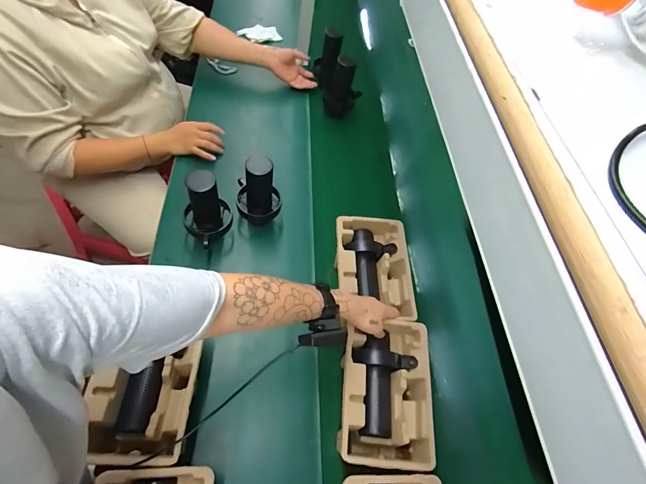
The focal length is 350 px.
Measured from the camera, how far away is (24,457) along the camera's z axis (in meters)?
0.220

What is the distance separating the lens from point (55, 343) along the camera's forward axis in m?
0.229

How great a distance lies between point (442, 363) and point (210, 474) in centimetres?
123.3

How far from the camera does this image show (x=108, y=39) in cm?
77.4

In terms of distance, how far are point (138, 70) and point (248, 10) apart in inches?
28.11

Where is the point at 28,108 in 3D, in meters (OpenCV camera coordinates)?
(-0.571, -0.260, 0.674)

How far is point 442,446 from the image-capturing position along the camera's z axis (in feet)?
4.276

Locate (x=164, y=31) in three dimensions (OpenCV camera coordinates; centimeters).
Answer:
(-42.0, -55.8, 92.2)

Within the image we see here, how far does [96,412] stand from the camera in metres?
0.480

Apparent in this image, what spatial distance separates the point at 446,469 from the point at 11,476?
138.0 centimetres

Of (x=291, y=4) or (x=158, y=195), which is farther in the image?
(x=291, y=4)

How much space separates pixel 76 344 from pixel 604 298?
0.297m

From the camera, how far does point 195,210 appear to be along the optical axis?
74.5 cm

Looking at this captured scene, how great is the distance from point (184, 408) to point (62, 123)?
635 mm

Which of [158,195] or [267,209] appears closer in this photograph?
[267,209]

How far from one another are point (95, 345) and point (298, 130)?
0.888m

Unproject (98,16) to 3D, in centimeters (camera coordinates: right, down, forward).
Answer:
(-48.2, -48.4, 74.7)

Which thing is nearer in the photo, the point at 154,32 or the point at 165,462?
the point at 165,462

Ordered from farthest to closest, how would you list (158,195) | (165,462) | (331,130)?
(331,130), (158,195), (165,462)

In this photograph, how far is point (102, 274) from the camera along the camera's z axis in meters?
0.276

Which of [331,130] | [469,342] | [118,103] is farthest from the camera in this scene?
[469,342]

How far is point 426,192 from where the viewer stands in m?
1.664

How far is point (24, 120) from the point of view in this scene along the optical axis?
0.676 meters
